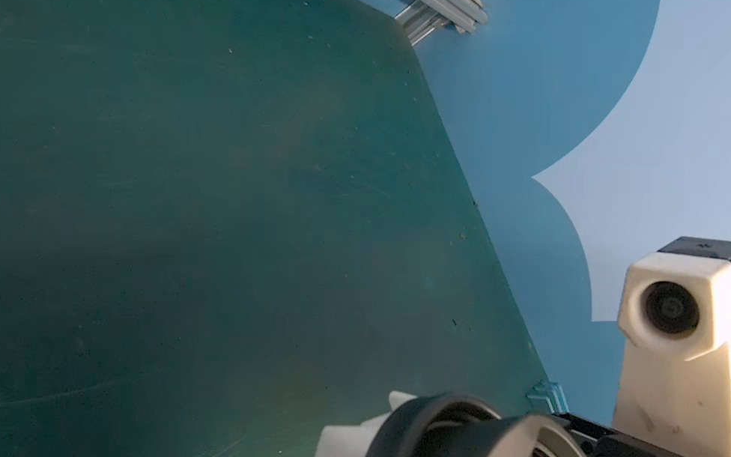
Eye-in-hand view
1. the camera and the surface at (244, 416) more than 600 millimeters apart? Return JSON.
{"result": false}
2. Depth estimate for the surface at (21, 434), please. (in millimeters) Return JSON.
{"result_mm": 183}
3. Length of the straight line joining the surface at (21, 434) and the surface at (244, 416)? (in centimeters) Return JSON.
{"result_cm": 9.3}
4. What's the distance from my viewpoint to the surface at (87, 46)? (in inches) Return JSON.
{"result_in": 10.4}
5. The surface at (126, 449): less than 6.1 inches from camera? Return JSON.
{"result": false}
